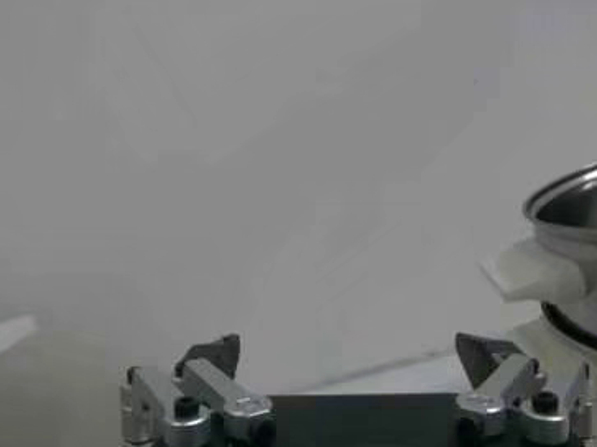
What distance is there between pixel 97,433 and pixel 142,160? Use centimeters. Roughly 38.2 cm in a straight line.
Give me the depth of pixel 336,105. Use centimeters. It's 65.6 cm away.
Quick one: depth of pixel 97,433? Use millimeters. Somewhere near 753 mm.
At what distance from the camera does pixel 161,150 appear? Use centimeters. That's 68.1 cm.
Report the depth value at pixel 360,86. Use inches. Pixel 360,86 sits about 25.6 in away.
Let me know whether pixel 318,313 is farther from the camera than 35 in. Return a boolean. False
